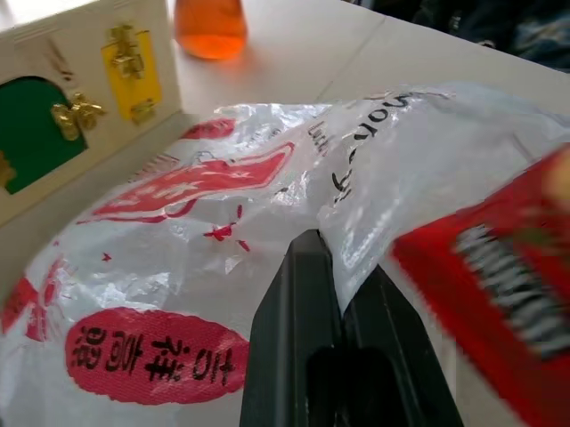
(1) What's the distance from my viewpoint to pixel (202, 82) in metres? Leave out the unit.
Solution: 0.36
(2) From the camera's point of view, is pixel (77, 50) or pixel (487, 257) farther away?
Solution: pixel (77, 50)
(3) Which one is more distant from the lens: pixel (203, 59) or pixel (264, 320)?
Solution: pixel (203, 59)
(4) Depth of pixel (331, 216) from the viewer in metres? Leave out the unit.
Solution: 0.08
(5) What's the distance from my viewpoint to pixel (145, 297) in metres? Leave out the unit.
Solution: 0.11
